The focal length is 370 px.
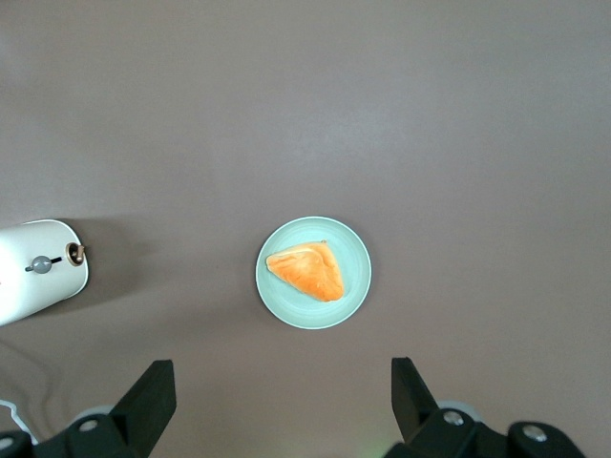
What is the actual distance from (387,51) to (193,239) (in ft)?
1.52

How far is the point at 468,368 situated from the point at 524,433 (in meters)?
0.69

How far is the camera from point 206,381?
2.190ft

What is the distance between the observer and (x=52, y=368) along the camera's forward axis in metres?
0.65

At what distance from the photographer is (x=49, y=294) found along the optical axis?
525mm

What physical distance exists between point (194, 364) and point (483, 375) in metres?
0.54

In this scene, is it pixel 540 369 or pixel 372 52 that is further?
pixel 540 369

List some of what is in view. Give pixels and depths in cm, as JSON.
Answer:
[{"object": "pale green plate", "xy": [356, 265], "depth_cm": 65.2}, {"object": "triangular orange pastry", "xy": [306, 269], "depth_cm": 61.4}, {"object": "small brownish dial", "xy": [76, 254], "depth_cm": 59.0}]

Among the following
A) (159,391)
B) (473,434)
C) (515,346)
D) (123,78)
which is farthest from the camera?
(515,346)

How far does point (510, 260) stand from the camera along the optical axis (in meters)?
0.68

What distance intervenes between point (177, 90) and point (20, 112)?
0.26 meters

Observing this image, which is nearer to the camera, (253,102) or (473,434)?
(473,434)

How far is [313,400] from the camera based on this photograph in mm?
683

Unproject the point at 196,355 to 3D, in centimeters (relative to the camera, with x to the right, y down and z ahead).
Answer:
(-20.5, 22.7, 66.1)

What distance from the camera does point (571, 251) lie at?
681 mm

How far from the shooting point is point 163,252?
638 millimetres

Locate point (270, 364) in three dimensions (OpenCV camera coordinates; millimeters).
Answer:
(-71, 245, 671)

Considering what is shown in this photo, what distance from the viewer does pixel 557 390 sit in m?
0.71
